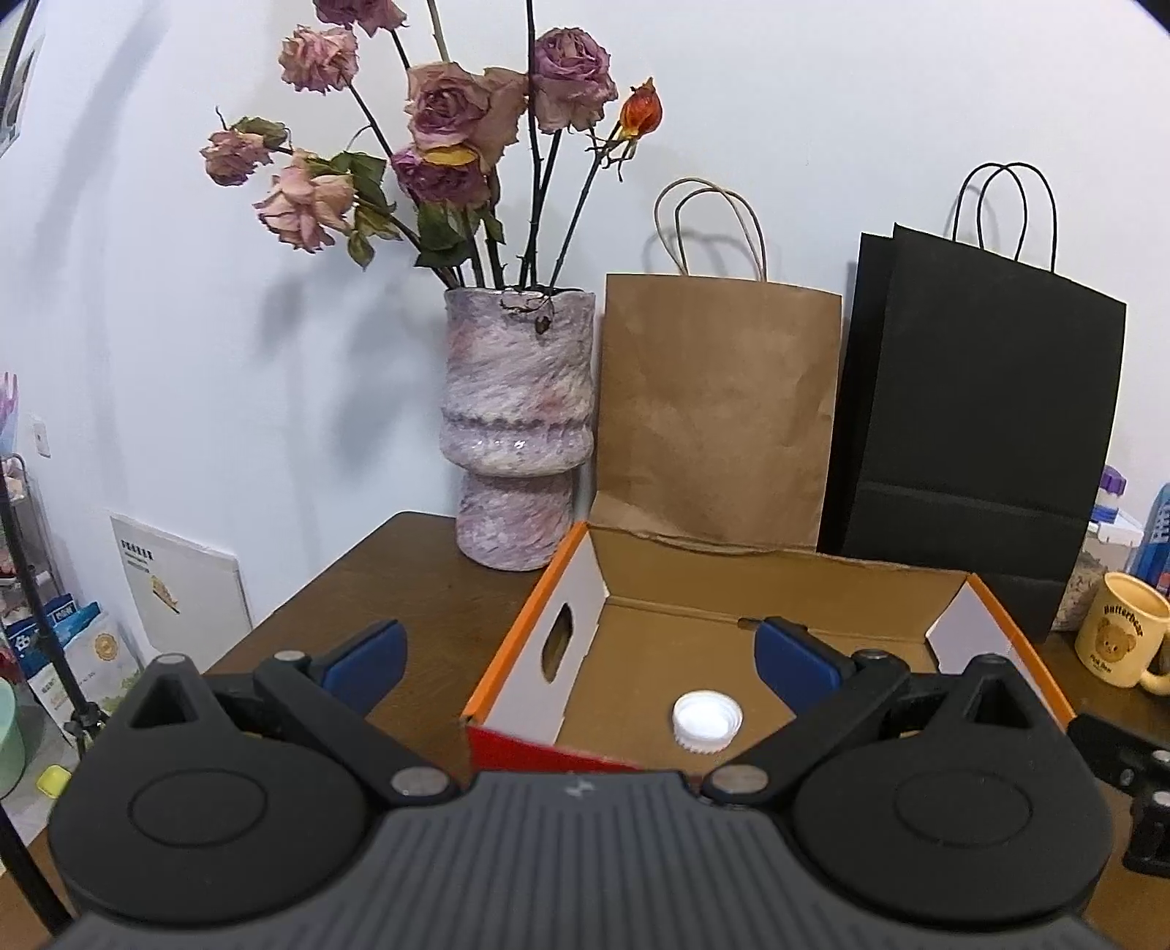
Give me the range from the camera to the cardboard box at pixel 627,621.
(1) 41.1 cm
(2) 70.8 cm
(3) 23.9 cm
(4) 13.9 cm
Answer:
1
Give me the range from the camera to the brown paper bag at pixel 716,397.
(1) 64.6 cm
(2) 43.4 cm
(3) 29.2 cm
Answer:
2
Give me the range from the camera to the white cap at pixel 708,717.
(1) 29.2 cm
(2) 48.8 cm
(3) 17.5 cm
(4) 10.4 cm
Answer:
1
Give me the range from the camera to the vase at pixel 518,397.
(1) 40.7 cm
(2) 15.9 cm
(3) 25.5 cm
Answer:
1
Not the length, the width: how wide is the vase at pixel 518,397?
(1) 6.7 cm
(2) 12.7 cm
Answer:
2
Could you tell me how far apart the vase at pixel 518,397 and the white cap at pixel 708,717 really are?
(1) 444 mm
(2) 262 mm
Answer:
2
